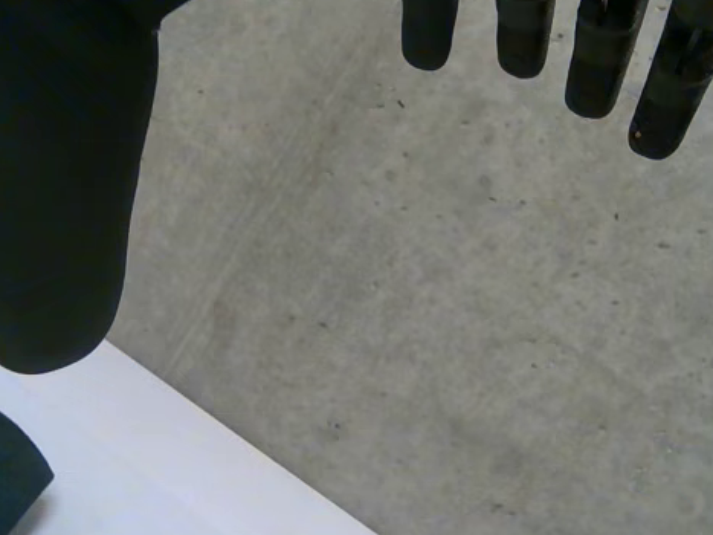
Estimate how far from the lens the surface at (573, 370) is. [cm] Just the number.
63.2
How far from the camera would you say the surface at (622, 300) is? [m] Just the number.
0.620
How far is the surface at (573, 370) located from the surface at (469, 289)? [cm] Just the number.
14.2
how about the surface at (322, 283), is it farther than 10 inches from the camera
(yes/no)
Yes.
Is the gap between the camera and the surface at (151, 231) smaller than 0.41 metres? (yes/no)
No.
